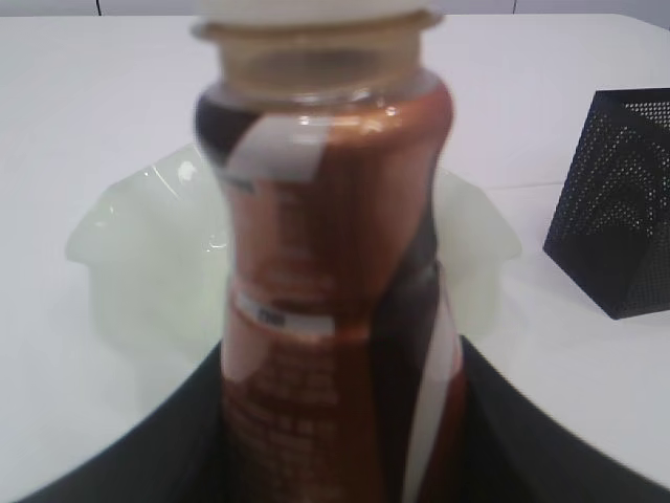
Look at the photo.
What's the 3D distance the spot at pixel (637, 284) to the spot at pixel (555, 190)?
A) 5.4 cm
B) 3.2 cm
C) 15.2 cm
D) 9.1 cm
C
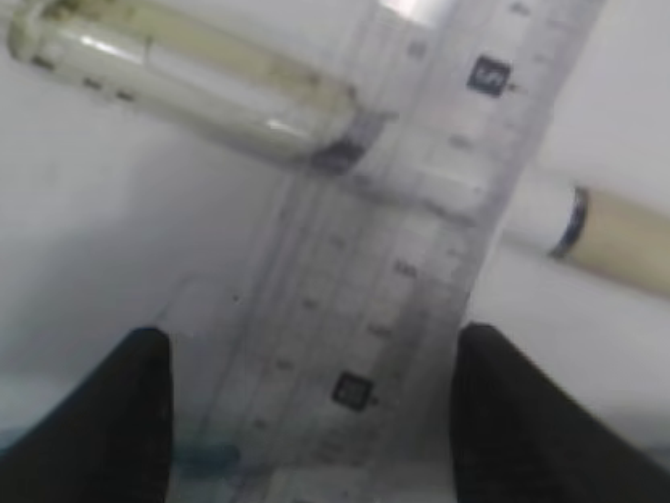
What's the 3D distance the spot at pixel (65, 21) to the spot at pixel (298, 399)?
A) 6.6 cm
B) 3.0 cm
A
